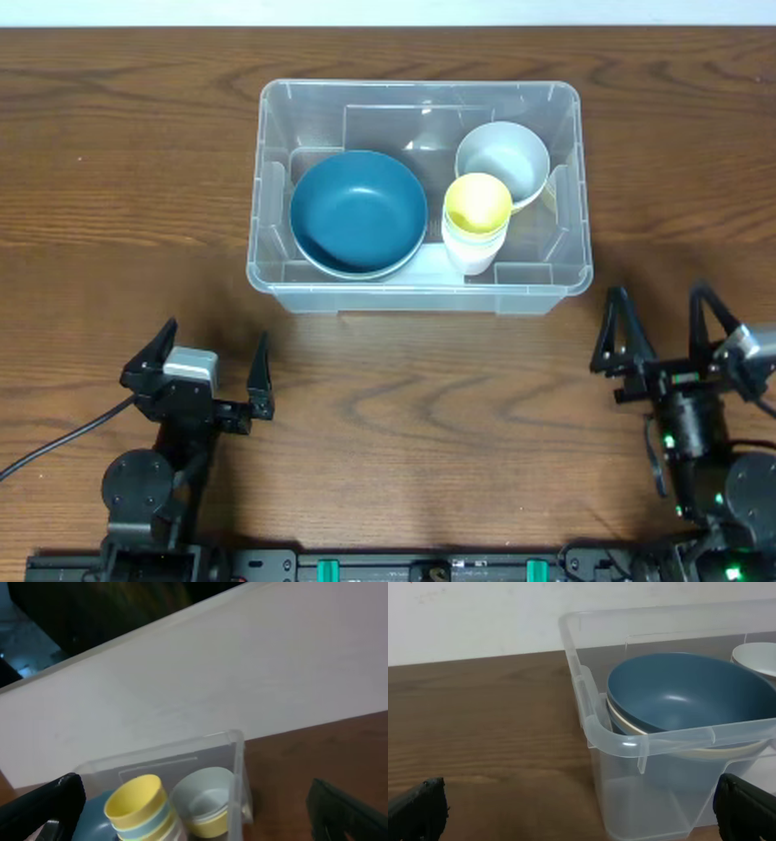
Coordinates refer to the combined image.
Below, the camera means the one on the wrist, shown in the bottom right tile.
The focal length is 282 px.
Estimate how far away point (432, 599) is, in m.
0.542
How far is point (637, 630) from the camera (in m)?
0.408
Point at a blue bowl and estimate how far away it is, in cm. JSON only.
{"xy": [689, 694], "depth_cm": 34.8}
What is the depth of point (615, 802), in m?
0.219
